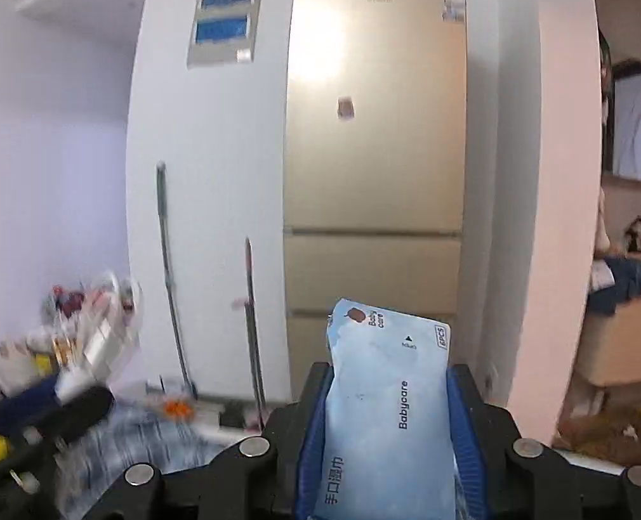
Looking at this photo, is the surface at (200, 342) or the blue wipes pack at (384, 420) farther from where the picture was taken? surface at (200, 342)
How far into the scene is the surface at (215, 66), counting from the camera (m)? 1.55
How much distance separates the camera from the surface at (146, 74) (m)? 1.60
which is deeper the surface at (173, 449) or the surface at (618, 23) surface at (618, 23)
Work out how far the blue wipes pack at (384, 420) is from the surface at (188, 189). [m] 1.74
